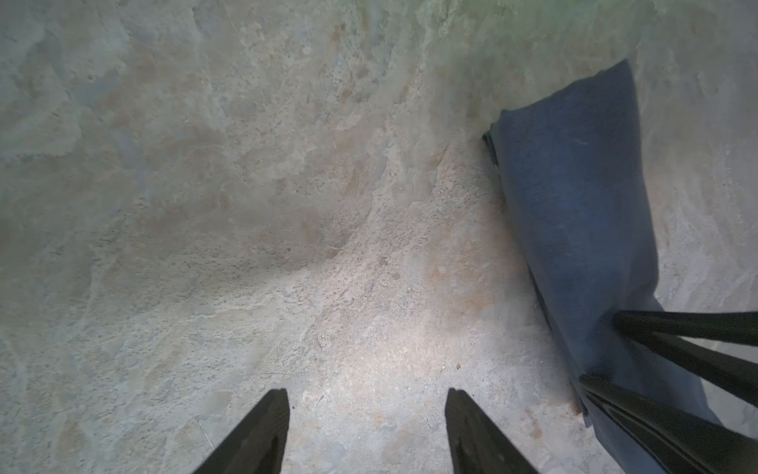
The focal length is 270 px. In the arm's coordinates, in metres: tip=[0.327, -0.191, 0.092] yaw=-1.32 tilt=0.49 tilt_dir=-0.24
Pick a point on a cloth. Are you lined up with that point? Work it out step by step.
Cloth: pixel (564, 145)
Going straight down, the gripper lands at: (344, 321)
Gap right in the picture ≈ 0.131 m
Gap up in the picture ≈ 0.101 m
Picture right, in the arm's axes = (cos(yaw), sin(yaw)) = (cos(-1.32), sin(-1.32)) = (0.248, -0.969)
Picture up, in the arm's axes = (-sin(yaw), cos(yaw)) = (0.969, 0.248)
Move = gap right × picture right + gap up × picture up = 0.131 × (0.248, -0.969) + 0.101 × (0.969, 0.248) = (0.130, -0.102) m
New position = tip + move = (0.327, -0.191) + (0.130, -0.102) = (0.457, -0.293) m
Length of the move = √(0.130² + (-0.102)²) = 0.165 m
Lined up (within 0.02 m)? 0.165 ≥ 0.02, so no
